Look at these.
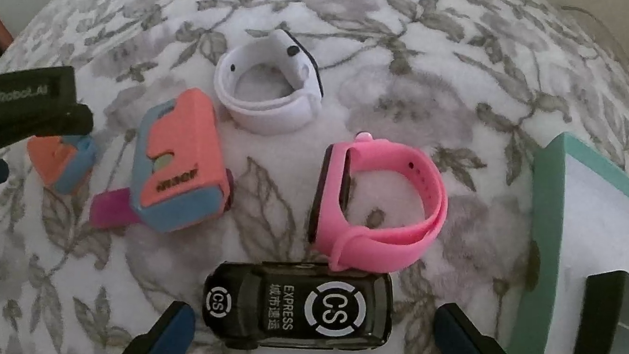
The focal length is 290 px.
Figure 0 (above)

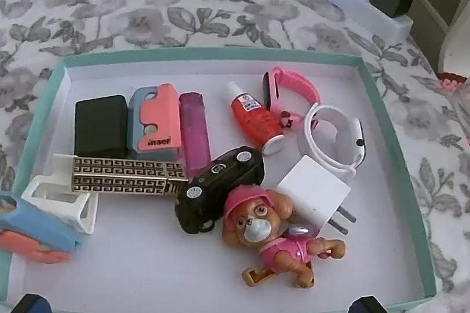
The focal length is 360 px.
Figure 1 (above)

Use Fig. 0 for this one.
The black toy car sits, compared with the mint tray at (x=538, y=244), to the left in the photo.
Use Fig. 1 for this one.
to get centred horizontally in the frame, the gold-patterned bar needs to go right.
